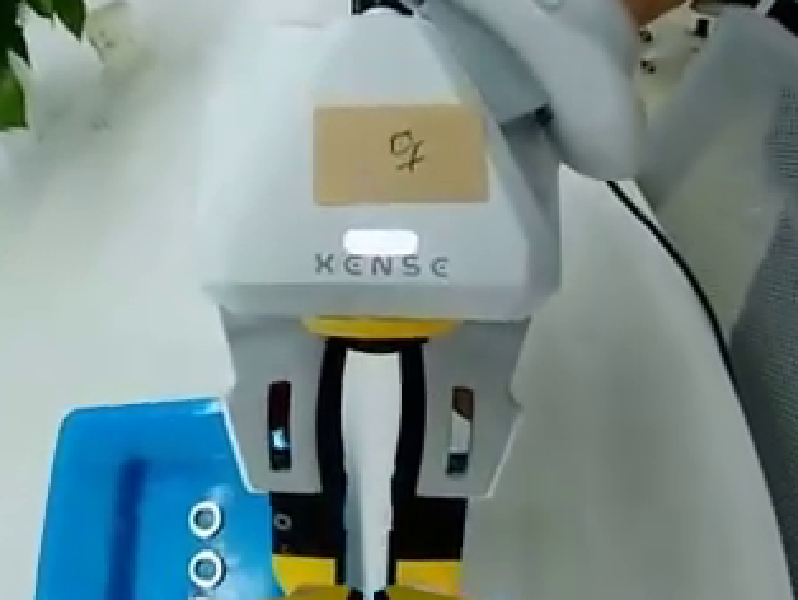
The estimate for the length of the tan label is 2.6 cm.
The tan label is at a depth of 7.5 cm.
